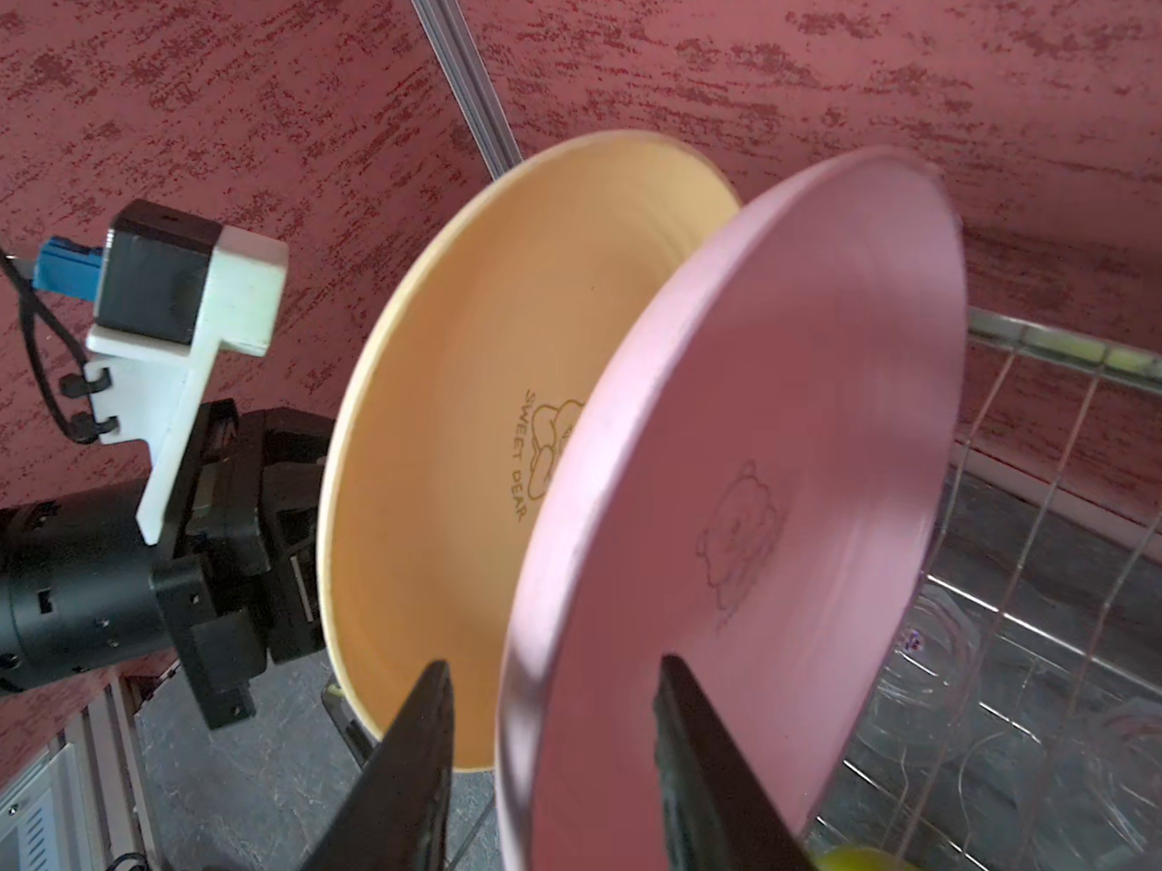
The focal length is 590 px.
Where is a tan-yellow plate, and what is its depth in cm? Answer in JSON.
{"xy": [511, 313], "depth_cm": 17.5}
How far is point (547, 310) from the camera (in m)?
0.19
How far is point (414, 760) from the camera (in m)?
0.07
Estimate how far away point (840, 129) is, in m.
0.40
